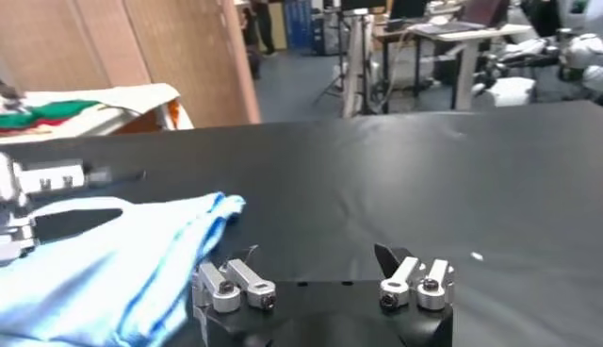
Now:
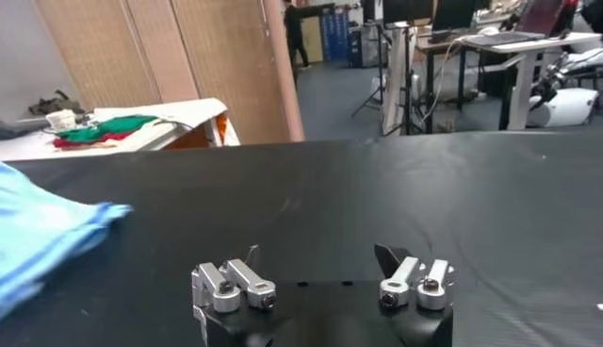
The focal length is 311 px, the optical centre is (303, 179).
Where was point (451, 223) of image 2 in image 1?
[370, 193]
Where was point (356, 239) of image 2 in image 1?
[282, 211]
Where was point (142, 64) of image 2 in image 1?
[88, 47]
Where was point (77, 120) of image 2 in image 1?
[8, 105]
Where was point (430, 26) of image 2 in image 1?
[386, 15]
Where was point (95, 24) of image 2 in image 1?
[28, 0]
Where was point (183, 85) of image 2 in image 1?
[134, 71]
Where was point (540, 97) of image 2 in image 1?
[483, 85]
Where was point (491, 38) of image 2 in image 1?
[438, 27]
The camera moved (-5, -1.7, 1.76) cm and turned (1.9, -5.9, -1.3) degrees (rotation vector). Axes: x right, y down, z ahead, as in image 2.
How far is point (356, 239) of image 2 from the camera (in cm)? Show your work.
Match in image 1: (282, 211)
Lens distortion: small
Corrected for the turn = (282, 211) rotated by (-1.9, 5.9, 1.3) degrees = (313, 221)
Parallax in x = 313 - 356 = -43 px
Pixels from centre = 313 - 303 = 10 px
Depth = (focal length · move right - pixels from centre · move ahead) / parallax = (311 · (-5) - 10 · 1.76) / (-43) = (-1555 - 17.6) / (-43) = -1572.6 / (-43) = 36.6 cm
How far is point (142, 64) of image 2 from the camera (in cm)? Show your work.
Match in image 1: (88, 47)
Lens distortion: small
Corrected for the turn = (88, 47) rotated by (-1.9, 5.9, 1.3) degrees = (137, 62)
Parallax in x = 137 - 142 = -5 px, too small to triangulate
Depth by eye ≈ 213.1 cm
